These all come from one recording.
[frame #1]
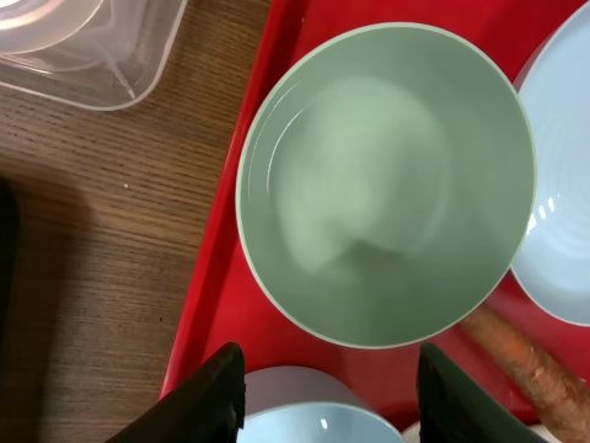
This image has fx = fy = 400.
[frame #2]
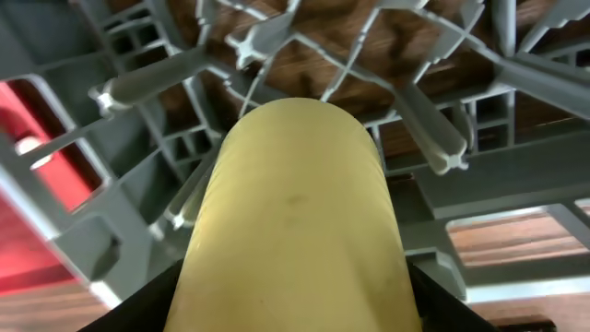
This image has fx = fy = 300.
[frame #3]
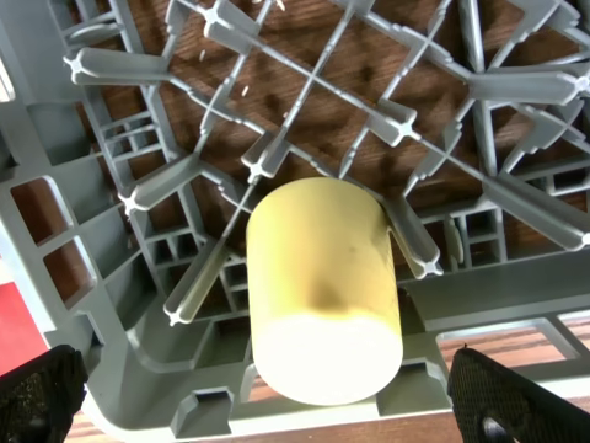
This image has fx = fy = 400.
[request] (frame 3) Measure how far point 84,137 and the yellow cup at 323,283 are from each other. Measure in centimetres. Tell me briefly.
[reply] About 17.4 cm, straight-line.
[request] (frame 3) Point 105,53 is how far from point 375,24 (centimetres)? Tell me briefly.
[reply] Approximately 13.3 cm.
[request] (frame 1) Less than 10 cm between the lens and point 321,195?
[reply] No.
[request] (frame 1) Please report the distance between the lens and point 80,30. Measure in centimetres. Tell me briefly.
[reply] Somewhere near 15.3 cm.
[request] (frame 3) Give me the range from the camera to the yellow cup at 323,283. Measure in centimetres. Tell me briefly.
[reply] Its depth is about 14.9 cm.
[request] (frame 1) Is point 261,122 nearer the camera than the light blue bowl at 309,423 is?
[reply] Yes.
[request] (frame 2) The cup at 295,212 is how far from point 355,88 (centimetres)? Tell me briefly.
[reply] It comes to 12.8 cm.
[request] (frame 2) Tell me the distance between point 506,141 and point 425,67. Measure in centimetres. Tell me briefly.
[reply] Around 6.6 cm.
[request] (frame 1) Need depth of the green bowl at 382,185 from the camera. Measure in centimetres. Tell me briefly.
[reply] 18.8 cm, roughly.
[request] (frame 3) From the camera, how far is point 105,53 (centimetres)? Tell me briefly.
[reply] It's 14.9 cm away.
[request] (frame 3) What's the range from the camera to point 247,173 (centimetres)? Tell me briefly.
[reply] Around 24.2 cm.
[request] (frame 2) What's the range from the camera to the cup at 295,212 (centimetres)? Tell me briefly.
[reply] Maybe 7.3 cm.
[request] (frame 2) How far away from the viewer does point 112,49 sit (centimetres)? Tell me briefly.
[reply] Around 17.0 cm.
